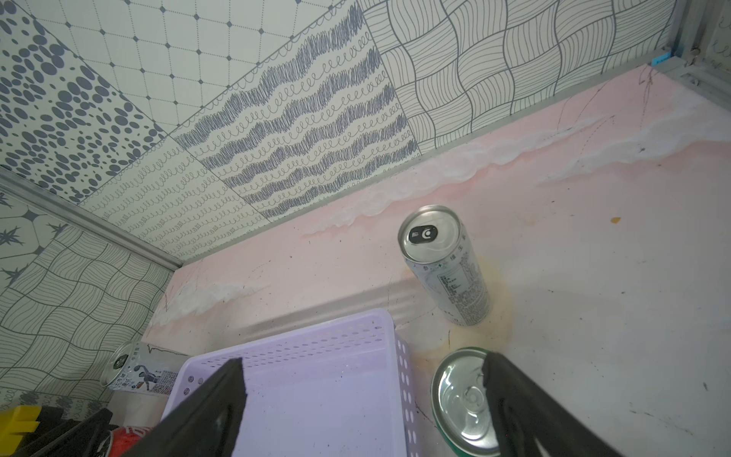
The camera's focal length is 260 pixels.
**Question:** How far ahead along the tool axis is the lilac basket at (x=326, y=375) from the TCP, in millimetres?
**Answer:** 161 mm

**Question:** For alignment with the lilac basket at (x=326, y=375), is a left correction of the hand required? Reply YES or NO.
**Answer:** YES

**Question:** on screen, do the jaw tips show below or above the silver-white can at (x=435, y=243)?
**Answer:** below

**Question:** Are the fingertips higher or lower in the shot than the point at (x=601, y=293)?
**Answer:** lower

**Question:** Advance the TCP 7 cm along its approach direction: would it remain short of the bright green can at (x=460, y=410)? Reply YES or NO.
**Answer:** NO

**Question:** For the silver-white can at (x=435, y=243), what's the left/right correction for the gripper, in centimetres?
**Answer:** 5.7 cm to the right

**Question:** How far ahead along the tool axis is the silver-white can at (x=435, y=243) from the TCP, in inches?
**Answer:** 4.5 in

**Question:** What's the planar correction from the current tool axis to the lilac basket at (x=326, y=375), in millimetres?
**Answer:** 51 mm to the left / 238 mm down

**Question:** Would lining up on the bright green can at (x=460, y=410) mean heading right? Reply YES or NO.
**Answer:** YES

